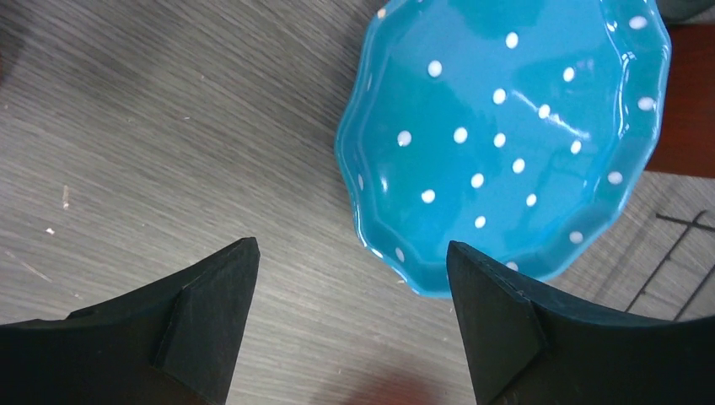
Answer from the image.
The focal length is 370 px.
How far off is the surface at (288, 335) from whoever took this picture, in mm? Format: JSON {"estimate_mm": 218}
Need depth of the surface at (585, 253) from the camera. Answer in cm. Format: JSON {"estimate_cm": 27}
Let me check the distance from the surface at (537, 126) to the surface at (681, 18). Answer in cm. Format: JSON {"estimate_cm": 10}
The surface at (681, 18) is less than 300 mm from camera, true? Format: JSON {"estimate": true}
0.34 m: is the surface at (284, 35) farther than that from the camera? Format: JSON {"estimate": false}
